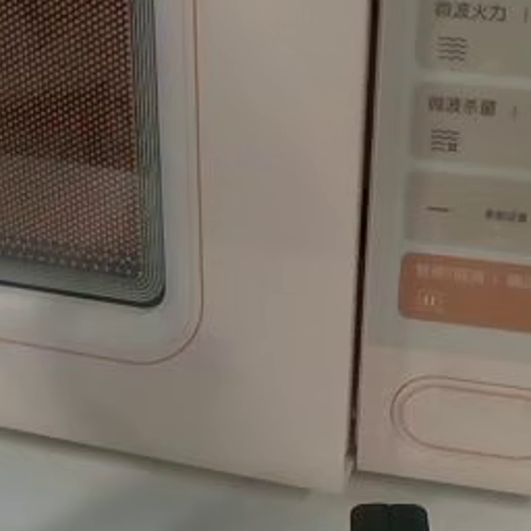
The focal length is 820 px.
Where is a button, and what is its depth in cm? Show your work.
Position in the image: (476, 212)
Edge pixels: (502, 251), (509, 181)
Size in pixels = √((509 − 502)² + (251 − 181)²) = 70 px
Physical size ≈ 2.1 cm
Distance from the camera = focal length × physical size / size in pixels = 820 × 2.1 / 70 = 24.6 cm
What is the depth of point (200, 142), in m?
0.253
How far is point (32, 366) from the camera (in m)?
0.301
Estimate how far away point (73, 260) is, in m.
0.283
